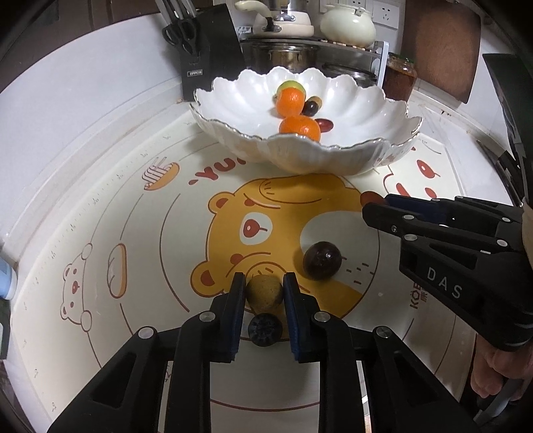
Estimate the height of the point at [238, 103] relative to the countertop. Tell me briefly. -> Its height is 0.030 m.
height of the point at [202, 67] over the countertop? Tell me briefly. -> Its height is 0.079 m.
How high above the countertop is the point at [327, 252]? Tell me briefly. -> Its height is 0.022 m.
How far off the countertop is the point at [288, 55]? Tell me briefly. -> It's 0.077 m up.
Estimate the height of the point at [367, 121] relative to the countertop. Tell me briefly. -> Its height is 0.020 m.
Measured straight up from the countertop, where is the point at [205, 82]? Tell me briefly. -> Its height is 0.045 m.
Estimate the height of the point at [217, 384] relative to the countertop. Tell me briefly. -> It's 0.000 m up.
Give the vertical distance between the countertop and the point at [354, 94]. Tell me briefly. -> Its height is 0.045 m.
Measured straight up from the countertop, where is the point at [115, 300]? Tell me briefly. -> Its height is 0.000 m.
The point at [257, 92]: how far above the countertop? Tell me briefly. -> Its height is 0.036 m.
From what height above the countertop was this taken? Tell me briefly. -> It's 0.140 m up.
